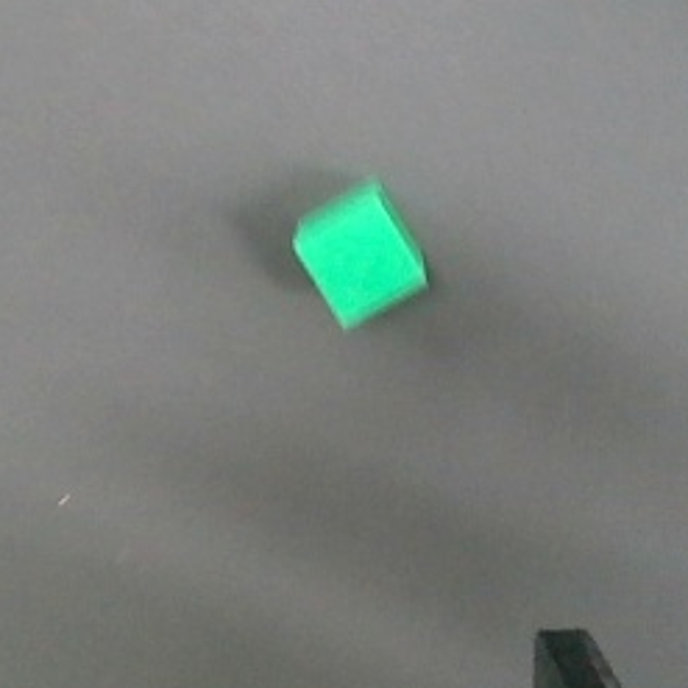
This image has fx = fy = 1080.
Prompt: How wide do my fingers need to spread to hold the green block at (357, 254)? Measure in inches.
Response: 1.5 in

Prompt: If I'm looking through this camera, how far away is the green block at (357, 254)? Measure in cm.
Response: 39.7 cm

